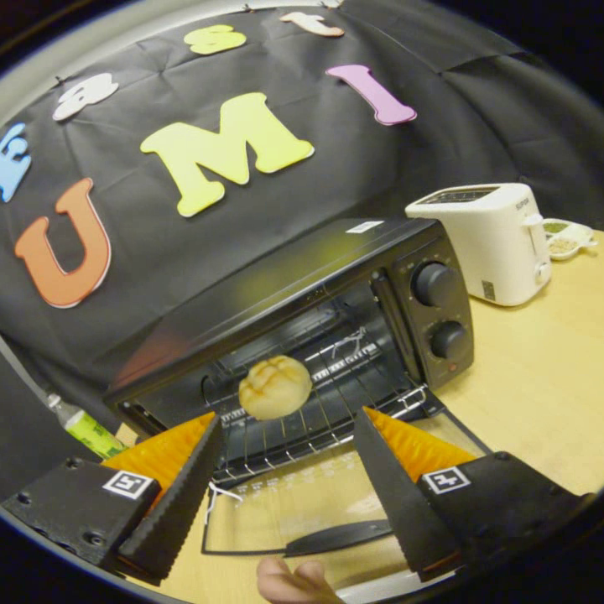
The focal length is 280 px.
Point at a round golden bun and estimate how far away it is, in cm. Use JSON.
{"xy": [274, 387], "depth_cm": 22.1}
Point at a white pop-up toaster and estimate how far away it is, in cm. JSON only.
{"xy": [490, 239], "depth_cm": 23.6}
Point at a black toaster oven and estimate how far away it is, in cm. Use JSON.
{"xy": [330, 277], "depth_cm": 17.3}
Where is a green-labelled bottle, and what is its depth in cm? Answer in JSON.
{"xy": [87, 426], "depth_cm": 32.1}
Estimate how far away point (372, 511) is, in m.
0.159
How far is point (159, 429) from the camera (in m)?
0.210
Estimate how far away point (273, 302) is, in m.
0.182
